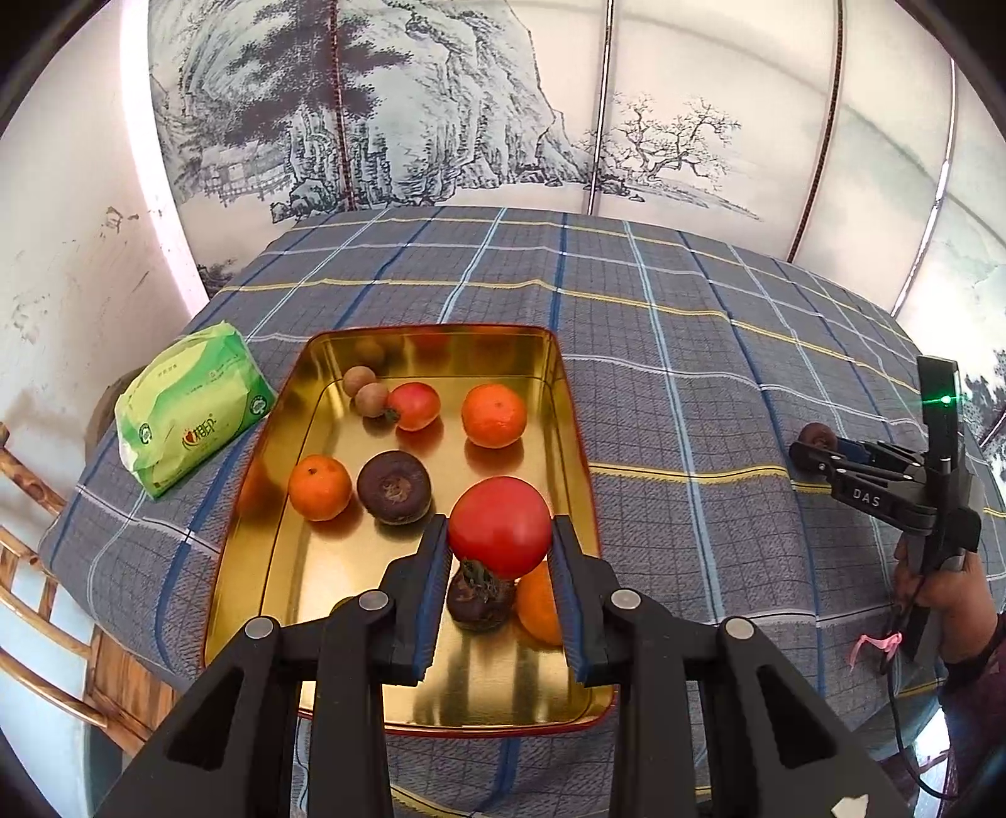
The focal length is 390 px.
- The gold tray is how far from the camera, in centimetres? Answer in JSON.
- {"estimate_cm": 18.8}
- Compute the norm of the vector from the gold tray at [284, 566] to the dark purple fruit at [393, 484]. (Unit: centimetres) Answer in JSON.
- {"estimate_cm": 8.5}
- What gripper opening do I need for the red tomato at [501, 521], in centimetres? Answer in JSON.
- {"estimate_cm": 2.9}
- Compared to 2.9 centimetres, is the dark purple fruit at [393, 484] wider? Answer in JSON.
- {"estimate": true}
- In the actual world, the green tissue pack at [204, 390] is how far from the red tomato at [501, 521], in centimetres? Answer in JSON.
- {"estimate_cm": 24.5}
